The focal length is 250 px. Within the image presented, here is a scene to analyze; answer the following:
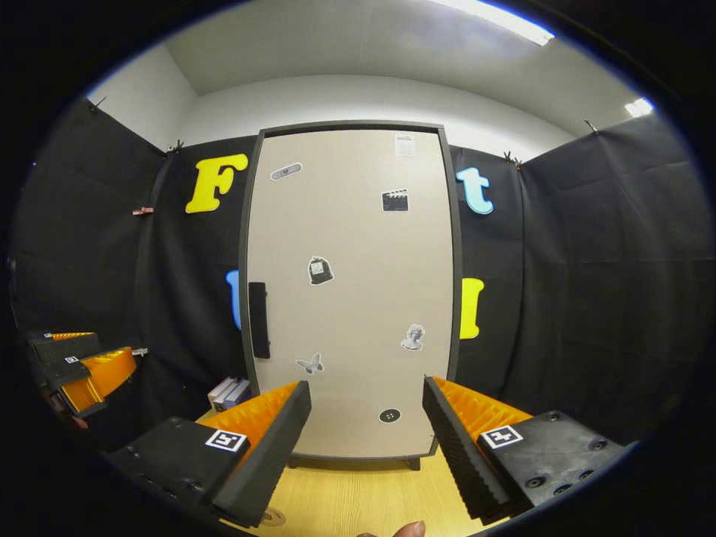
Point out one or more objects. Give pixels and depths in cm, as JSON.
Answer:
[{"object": "dark vertical handle", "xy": [259, 319], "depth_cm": 37.2}, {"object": "cabinet", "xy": [349, 298], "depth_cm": 38.6}]

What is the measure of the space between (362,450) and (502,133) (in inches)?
67.32

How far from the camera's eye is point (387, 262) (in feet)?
1.267

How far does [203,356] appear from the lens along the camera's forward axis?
2.556ft

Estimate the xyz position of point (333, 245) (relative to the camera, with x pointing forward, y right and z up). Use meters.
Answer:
(0.393, -0.040, 0.044)

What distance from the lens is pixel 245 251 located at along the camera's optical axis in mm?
398

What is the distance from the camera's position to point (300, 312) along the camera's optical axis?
1.270 feet

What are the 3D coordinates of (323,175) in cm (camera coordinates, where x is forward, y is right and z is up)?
(40.3, -6.3, 19.2)

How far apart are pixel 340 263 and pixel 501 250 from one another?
0.853m

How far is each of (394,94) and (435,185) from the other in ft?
4.020

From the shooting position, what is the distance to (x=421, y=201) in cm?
38.7

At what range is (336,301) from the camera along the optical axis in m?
0.387

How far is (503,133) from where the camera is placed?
1.002 m

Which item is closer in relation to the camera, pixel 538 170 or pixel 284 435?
pixel 284 435

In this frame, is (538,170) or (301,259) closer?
(301,259)

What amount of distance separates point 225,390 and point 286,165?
62.6cm

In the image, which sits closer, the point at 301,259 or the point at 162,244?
the point at 301,259

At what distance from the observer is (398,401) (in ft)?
1.221
